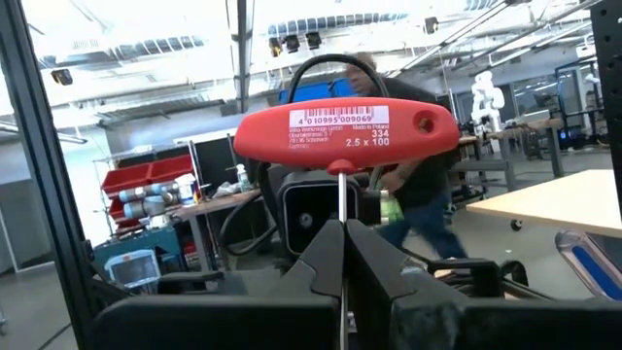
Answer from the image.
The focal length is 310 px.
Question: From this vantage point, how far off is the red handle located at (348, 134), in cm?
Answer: 10.8 cm, roughly.

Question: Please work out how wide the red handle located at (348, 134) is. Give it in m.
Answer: My estimate is 0.026 m.

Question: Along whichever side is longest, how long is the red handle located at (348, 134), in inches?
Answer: Around 3.1 in, longest side.

